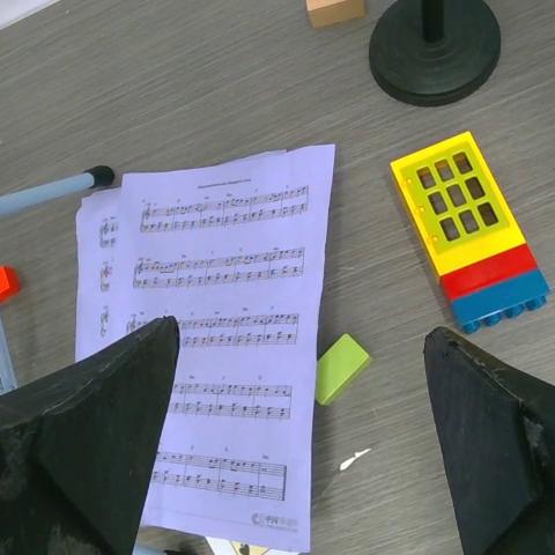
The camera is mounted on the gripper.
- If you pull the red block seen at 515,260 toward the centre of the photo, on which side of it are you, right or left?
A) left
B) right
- A)
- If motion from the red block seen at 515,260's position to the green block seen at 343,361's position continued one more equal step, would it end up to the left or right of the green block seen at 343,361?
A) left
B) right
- A)
